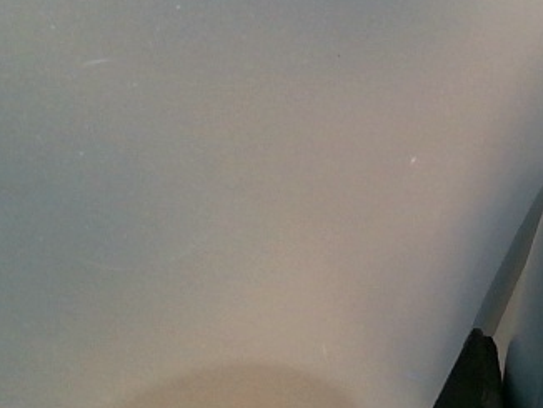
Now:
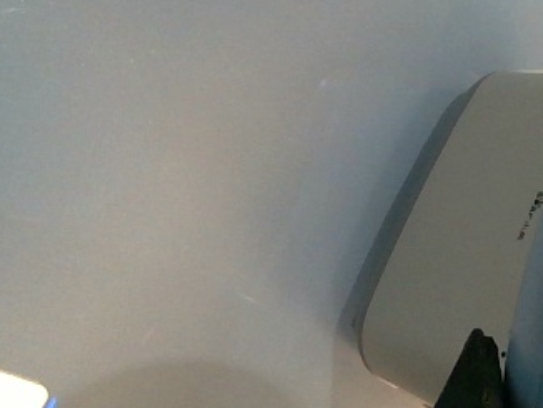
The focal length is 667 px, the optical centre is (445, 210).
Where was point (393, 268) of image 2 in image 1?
hidden
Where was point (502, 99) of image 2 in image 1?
out of view
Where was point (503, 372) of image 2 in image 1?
on the gripper
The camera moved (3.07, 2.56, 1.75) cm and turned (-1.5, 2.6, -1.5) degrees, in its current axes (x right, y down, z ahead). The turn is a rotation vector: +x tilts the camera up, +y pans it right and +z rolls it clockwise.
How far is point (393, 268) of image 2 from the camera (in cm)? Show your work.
In image 1: hidden, so can't triangulate
Depth ≈ 46.5 cm
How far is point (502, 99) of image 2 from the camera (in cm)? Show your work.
In image 1: out of view, so can't triangulate
Depth ≈ 49.2 cm
